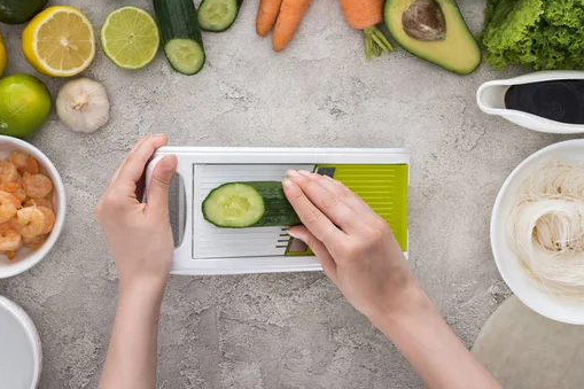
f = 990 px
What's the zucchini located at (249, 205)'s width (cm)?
4.3
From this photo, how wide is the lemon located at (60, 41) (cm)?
7.1
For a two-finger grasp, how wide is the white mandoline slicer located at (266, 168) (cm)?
12.2
